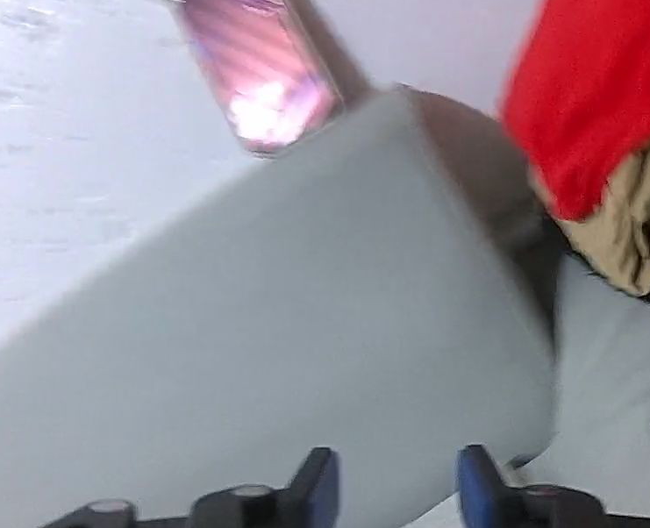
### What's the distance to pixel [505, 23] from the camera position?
0.474 metres

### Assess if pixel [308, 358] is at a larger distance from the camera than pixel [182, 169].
No

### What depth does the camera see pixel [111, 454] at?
0.451 metres

